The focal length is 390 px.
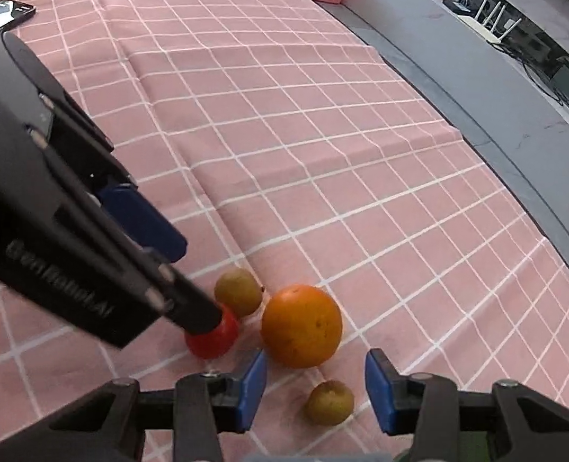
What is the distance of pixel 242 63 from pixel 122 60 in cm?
11.9

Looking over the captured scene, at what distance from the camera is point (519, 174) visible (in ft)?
4.489

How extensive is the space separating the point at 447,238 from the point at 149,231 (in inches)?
9.70

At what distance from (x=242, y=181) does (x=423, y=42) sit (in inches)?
63.65

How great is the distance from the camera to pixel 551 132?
1215 mm

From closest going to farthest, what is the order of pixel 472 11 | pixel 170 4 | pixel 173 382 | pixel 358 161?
pixel 173 382
pixel 358 161
pixel 170 4
pixel 472 11

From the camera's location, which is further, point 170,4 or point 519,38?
point 519,38

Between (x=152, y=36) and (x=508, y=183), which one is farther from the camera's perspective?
(x=508, y=183)

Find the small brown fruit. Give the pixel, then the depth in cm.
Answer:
(329, 401), 18.2 cm

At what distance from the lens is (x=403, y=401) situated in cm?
9.7

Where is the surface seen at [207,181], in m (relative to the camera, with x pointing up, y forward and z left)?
(0.034, 0.267, 0.052)

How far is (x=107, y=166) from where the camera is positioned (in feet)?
0.521

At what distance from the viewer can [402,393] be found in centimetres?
10.0

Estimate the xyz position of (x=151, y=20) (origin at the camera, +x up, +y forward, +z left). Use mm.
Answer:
(234, 378, 150)

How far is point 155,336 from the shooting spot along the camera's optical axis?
0.195 meters

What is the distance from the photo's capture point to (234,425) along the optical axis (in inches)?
3.85

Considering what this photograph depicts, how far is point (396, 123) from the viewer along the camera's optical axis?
0.404 metres

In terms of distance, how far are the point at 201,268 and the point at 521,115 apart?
1.512m
